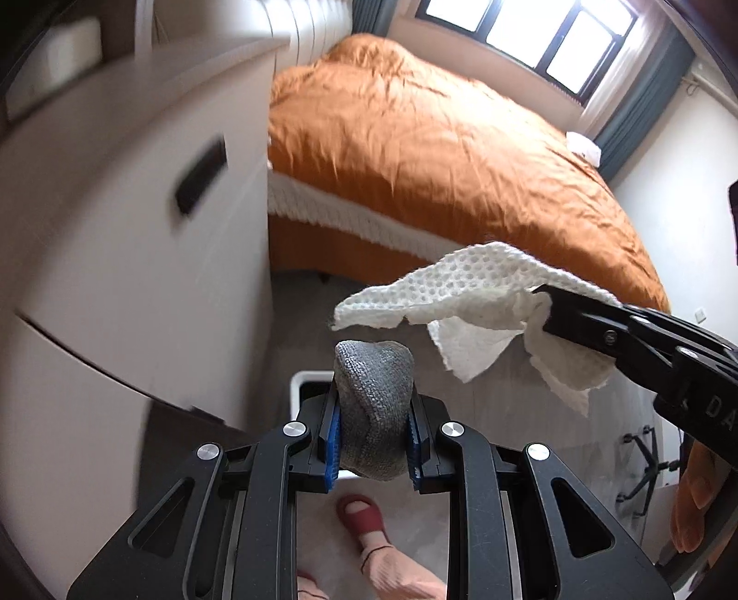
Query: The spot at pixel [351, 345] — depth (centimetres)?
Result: The spot at pixel [351, 345] sits about 10.6 centimetres away.
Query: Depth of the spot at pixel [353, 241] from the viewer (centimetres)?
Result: Roughly 65.1 centimetres.
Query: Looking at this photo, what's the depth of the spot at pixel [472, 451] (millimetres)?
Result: About 67 millimetres from the camera.
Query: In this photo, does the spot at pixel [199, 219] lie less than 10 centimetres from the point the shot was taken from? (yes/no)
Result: No
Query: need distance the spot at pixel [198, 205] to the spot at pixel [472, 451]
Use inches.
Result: roughly 9.6 inches
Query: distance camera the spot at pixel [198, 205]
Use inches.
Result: Roughly 7.5 inches.
